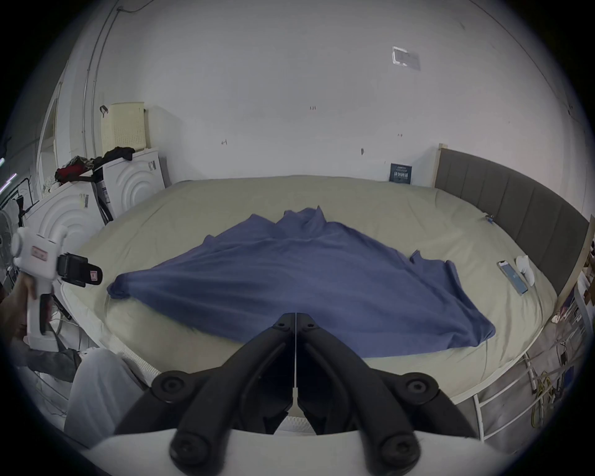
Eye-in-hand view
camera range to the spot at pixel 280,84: 85.6 cm
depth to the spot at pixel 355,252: 37.9 cm
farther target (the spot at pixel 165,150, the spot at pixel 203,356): the spot at pixel 165,150
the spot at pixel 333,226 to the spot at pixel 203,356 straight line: 41.5 cm
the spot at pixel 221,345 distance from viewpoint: 20.8 cm
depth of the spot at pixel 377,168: 109.7 cm
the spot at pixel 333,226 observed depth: 47.0 cm
